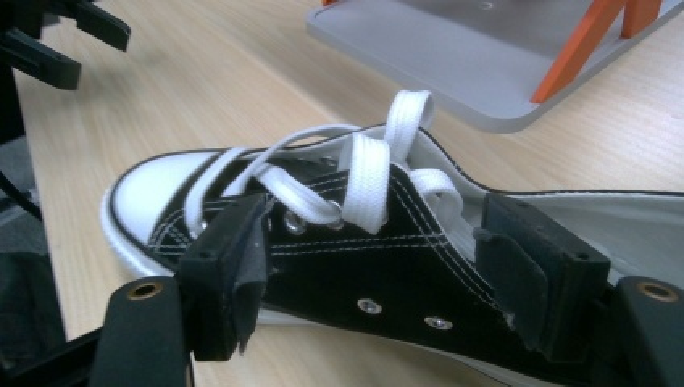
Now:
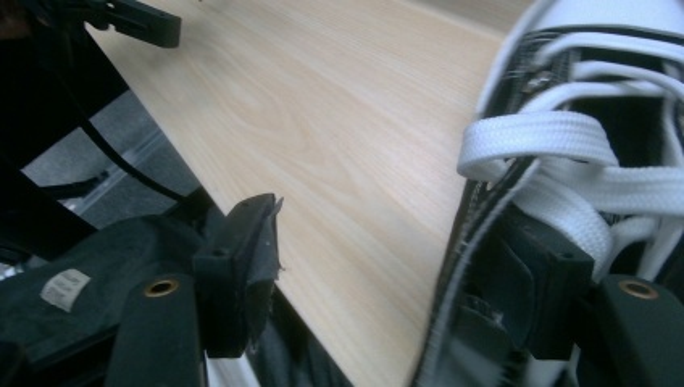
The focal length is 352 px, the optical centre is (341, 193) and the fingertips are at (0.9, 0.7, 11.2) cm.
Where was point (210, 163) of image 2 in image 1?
[65, 215]
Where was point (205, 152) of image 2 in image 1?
[66, 204]
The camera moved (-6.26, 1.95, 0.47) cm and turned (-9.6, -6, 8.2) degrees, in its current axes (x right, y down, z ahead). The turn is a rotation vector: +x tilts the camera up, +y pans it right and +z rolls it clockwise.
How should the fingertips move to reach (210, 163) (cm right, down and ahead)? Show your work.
In image 1: (65, 215)
Lens distortion: small
With the camera's turn undone = (65, 215) rotated by (9.6, 6, -8.2) degrees = (123, 190)
Disparity in x = 123 - 210 = -87 px
Pixels from centre = 123 - 341 = -218 px
Depth = (focal length · move right - pixels from centre · move ahead) / disparity = (352 · (-6.26) - (-218) · 0.47) / (-87) = (-2203.52 - (-102.46)) / (-87) = -2101.06 / (-87) = 24.2 cm
Right of the camera = (x - centre x) · depth / focal length = (210 - 341) · 24.2 / 352 = -9.0 cm
Down from the camera = (y - centre y) · depth / focal length = (163 - 193) · 24.2 / 352 = -2.1 cm
Offset = (right, down, depth) - fingertips = (-9.0, -2.1, 24.2) - (0.9, 0.7, 11.2) = (-9.9, -2.8, 13.0) cm
Between the fingers? no
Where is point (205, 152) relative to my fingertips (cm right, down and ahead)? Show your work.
In image 1: (66, 204)
Lens distortion: small
With the camera's turn undone = (66, 204) rotated by (9.6, 6, -8.2) degrees = (121, 180)
Disparity in x = 121 - 205 = -84 px
Pixels from centre = 121 - 341 = -220 px
Depth = (focal length · move right - pixels from centre · move ahead) / disparity = (352 · (-6.26) - (-220) · 0.47) / (-84) = (-2203.52 - (-103.4)) / (-84) = -2100.12 / (-84) = 25.0 cm
Right of the camera = (x - centre x) · depth / focal length = (205 - 341) · 25.0 / 352 = -9.7 cm
Down from the camera = (y - centre y) · depth / focal length = (152 - 193) · 25.0 / 352 = -2.9 cm
Offset = (right, down, depth) - fingertips = (-9.7, -2.9, 25.0) - (0.9, 0.7, 11.2) = (-10.6, -3.6, 13.8) cm
Between the fingers? no
